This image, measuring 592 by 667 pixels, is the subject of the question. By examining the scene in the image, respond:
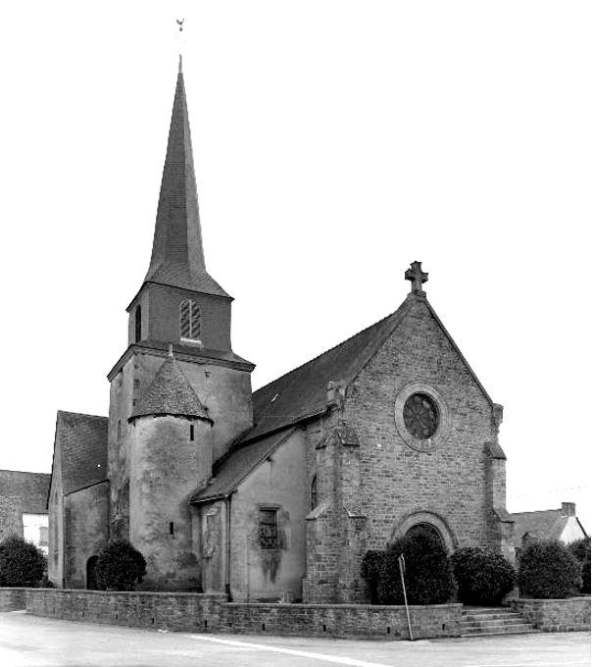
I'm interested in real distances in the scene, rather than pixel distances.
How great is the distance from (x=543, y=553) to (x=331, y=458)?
24.4 feet

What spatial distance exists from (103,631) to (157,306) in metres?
16.4

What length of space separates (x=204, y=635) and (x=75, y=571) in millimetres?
14974

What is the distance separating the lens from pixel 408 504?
29.4 meters

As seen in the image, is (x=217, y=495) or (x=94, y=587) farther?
(x=94, y=587)

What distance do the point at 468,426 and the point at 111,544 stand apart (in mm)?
14437

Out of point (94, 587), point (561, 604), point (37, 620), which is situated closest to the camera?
point (561, 604)

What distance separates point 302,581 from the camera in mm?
27984

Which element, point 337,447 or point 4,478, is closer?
point 337,447

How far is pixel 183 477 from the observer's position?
32.8m

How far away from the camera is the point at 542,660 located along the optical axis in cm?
1756

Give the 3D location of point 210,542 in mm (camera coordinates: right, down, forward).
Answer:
(-3163, 7717, 30109)

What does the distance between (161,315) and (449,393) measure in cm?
1398

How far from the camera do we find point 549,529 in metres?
62.0

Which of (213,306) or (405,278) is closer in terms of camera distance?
(405,278)

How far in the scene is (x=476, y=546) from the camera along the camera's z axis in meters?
30.2

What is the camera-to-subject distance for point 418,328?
31.1 meters

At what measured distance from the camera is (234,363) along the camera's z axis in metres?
38.2

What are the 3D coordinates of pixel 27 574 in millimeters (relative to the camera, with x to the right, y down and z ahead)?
(-13267, 11909, 40406)

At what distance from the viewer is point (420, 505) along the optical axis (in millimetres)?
29734

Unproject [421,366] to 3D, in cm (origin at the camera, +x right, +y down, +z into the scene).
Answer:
(476, 124, 3088)

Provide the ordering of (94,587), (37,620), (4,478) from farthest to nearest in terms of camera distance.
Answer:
(4,478) → (94,587) → (37,620)

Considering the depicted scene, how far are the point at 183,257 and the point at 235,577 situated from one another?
55.1 feet
